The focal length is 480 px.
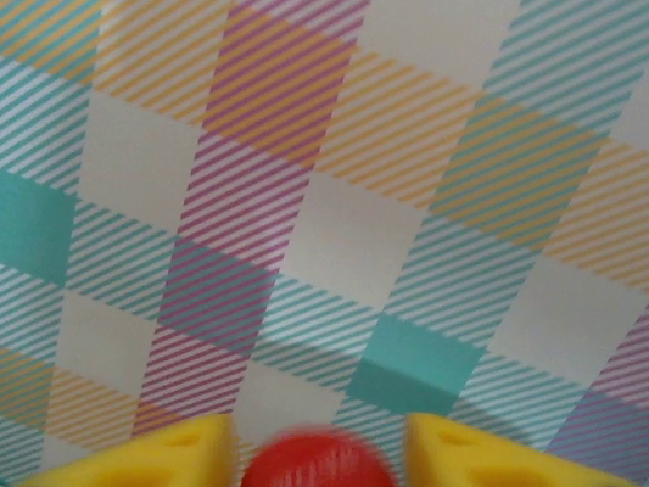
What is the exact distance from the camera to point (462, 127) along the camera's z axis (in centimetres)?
32.7

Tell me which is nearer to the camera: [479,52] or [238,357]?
[479,52]

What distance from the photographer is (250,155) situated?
1.153 feet

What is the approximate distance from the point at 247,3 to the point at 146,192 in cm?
15.8

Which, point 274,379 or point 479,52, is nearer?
point 479,52

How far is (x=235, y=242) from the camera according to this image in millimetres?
376

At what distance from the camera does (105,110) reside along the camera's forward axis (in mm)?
354

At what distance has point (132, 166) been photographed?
366mm

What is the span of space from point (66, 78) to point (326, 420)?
34.7 cm

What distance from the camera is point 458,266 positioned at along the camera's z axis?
35.9 cm

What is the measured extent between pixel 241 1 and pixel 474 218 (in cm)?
21.7

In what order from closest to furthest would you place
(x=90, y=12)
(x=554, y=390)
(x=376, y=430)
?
1. (x=90, y=12)
2. (x=554, y=390)
3. (x=376, y=430)

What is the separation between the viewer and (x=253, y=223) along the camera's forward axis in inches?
14.50

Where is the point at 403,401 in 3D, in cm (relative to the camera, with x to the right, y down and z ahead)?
(6.7, 13.4, 40.4)

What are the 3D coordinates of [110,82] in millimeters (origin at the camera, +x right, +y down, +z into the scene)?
(-156, -118, 347)

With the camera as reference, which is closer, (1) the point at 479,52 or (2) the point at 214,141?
(1) the point at 479,52

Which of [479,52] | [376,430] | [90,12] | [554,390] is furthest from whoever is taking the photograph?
[376,430]

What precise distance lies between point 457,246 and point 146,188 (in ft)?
0.790

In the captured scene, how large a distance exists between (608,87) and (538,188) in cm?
7.3

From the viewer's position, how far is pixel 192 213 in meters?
0.372

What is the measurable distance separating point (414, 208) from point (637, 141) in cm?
14.8

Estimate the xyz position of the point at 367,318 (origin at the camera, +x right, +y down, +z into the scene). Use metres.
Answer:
(0.034, 0.060, 0.383)

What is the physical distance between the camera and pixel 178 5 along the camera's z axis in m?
0.324
